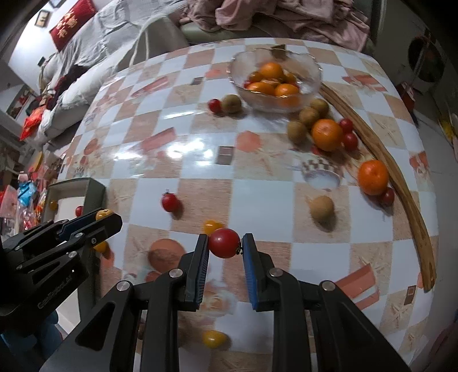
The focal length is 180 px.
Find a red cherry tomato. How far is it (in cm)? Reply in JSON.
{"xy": [225, 240], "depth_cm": 11.3}
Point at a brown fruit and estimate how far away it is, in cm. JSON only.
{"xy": [309, 115], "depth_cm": 17.2}
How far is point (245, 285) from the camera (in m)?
0.156
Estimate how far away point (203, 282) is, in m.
0.086
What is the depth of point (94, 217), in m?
0.140
